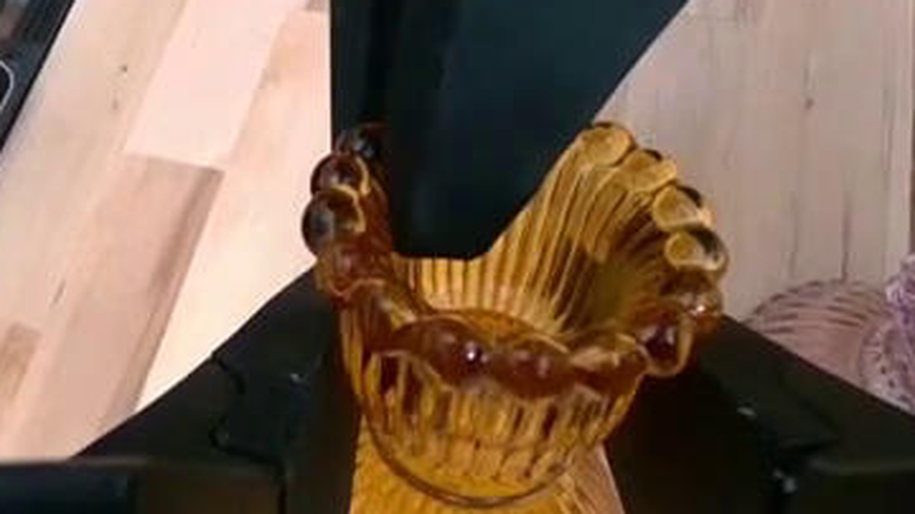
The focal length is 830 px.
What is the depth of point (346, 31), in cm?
8.8
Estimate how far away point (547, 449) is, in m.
0.076
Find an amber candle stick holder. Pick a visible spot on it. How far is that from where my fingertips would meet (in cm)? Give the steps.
Where the fingertips would meet: pixel (485, 288), depth ≈ 10.9 cm
Amber candle stick holder: pixel (507, 344), depth ≈ 7.0 cm
Ahead = object depth − fingertip depth = 7.0 − 10.9 = -3.9 cm
Right of the fingertips ≈ -0.2 cm
Down from the fingertips ≈ -0.2 cm
Distance = √(ahead² + right² + down²) = √((-3.9)² + (-0.2)² + (-0.2)²) = 3.9 cm
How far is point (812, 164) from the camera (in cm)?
26.2
